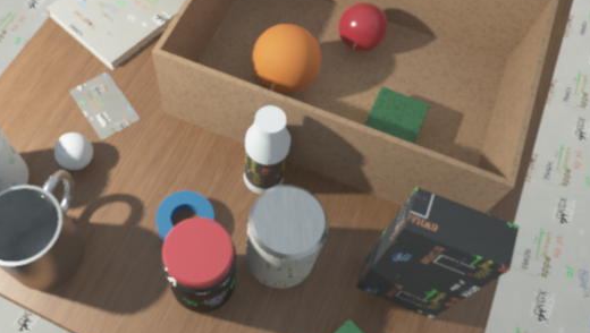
Question: Say the depth of the surface at (261,174).
Answer: Close to 59.7 cm.

Question: How far is the ball at (73,151) located from the box at (437,254)?
Answer: Roughly 39.5 cm in a straight line.

Question: Can you tell how far the box at (437,254) is from the camera?
Answer: 45.9 cm or so.

Question: How much farther from the viewer is the book at (127,1) than the ball at (73,151)?
Answer: Estimated 13.4 cm.

Question: Quick one: depth of the surface at (19,232)?
Answer: Approximately 58.2 cm.

Question: Who is nearer to the camera, the surface at (23,318) or the surface at (79,168)?
Answer: The surface at (79,168) is nearer.

Question: What is the depth value of the surface at (246,118)?
Answer: The depth is 61.5 cm.

